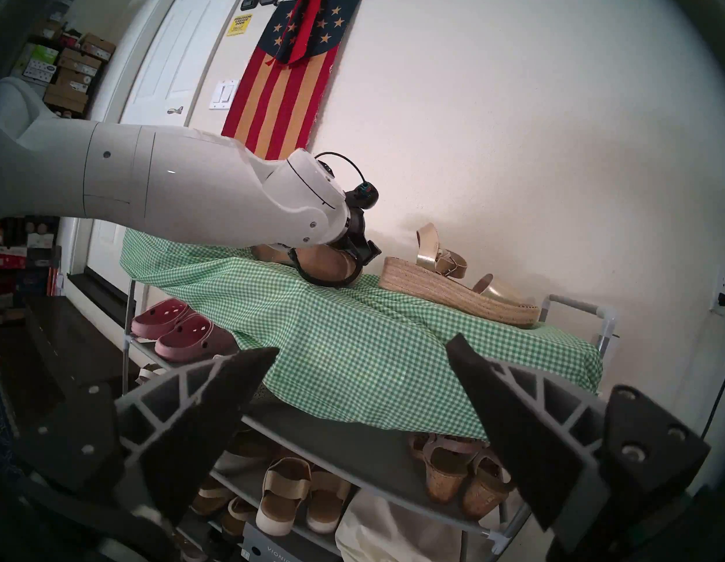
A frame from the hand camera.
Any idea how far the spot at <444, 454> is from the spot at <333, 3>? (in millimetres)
1228
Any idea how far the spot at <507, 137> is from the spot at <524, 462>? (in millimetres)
714
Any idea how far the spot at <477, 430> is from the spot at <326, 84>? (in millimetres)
886
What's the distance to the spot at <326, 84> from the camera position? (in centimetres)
74.9
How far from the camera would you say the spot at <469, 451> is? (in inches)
15.8
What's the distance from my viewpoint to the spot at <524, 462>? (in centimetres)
6.8
